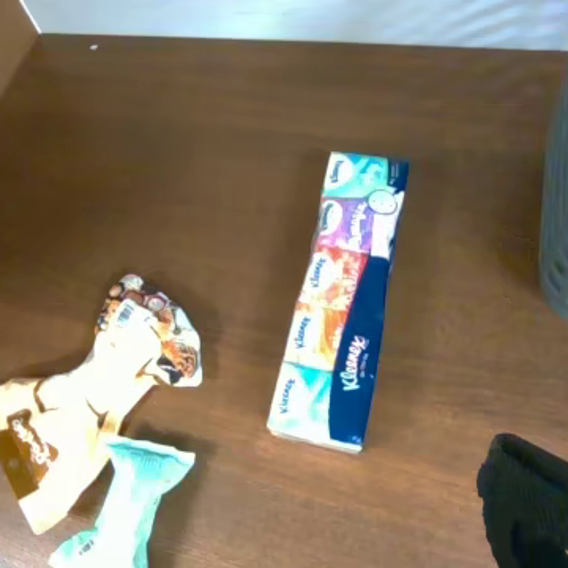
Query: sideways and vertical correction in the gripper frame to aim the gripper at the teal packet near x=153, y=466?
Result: Left by 65 mm, down by 244 mm
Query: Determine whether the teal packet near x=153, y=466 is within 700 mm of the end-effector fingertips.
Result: Yes
